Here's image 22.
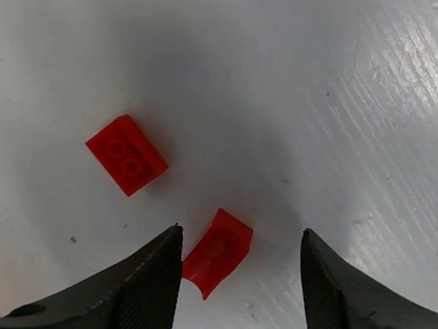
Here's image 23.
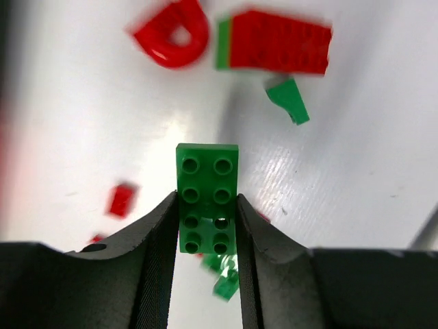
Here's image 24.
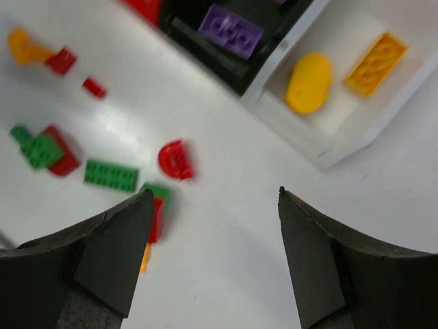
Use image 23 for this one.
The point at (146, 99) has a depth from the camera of 204 mm.
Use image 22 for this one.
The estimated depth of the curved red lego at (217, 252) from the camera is 147 mm.
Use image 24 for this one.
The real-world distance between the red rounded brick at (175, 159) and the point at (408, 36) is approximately 294 mm.
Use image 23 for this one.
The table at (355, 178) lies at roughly 210 mm from the camera.
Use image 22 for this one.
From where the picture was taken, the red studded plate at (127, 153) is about 144 mm away.
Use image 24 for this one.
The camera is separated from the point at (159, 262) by 348 mm.
